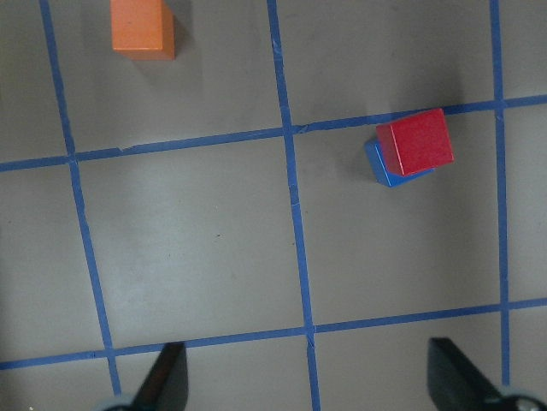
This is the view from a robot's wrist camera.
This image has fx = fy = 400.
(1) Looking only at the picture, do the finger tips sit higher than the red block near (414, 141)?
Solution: No
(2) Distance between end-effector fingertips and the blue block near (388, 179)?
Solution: 278 mm
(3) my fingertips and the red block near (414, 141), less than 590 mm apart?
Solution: Yes
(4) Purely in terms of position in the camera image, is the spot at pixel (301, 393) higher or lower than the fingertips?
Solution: Lower
